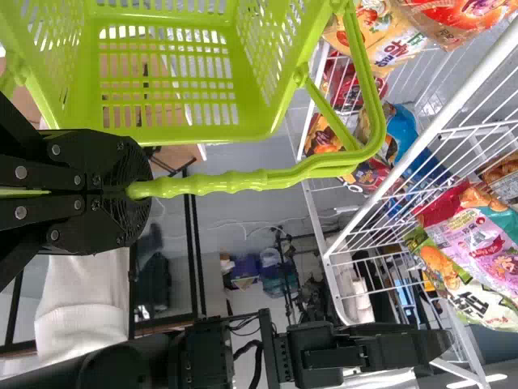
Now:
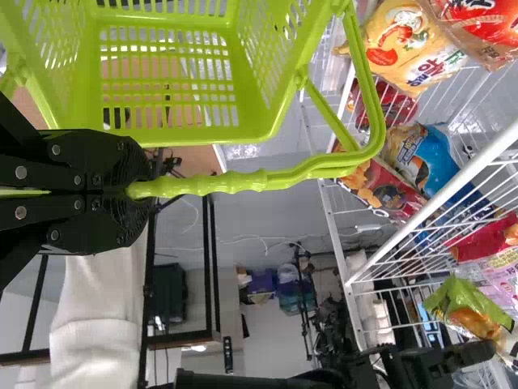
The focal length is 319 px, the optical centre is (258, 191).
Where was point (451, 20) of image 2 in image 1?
[410, 4]
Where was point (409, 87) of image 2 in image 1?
[377, 67]
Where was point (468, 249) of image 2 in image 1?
[431, 215]
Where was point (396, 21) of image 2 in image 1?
[363, 5]
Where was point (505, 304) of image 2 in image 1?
[463, 262]
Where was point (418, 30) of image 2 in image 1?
[383, 13]
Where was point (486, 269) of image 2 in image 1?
[446, 231]
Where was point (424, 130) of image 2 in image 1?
[393, 108]
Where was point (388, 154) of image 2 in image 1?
[360, 132]
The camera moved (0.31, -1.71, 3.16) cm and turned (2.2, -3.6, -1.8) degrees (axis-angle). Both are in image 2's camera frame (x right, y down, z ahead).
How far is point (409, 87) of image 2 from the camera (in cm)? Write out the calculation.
Same point in image 1: (377, 67)
Lens distortion: small
Without the rotation = (377, 67) rotated by (-2.2, 3.6, 1.8) degrees = (402, 82)
Shift in x = 402 − 409 = -7 px, too small to triangulate
Depth by eye ≈ 48.2 cm
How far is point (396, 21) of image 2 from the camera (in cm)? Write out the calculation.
Same point in image 1: (363, 5)
Lens distortion: small
Without the rotation = (363, 5) rotated by (-2.2, 3.6, 1.8) degrees = (389, 21)
Shift in x = 389 − 396 = -7 px, too small to triangulate
Depth by eye ≈ 37.4 cm
